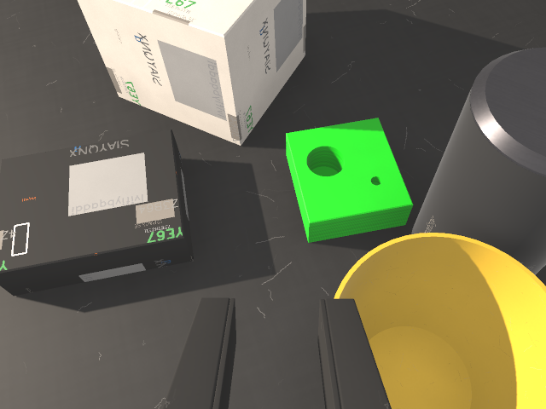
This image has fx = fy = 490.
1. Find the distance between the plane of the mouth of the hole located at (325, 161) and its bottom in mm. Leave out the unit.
21
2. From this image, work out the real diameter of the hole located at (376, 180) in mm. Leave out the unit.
6
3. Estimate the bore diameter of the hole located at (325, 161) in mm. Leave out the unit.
23
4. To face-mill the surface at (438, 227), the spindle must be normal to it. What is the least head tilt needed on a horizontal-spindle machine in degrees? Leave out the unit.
0
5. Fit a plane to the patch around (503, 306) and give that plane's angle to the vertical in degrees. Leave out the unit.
8
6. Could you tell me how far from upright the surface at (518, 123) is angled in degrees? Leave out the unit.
90
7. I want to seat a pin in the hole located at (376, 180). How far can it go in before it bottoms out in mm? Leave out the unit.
5
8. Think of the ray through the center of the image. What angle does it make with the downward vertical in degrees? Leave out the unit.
32
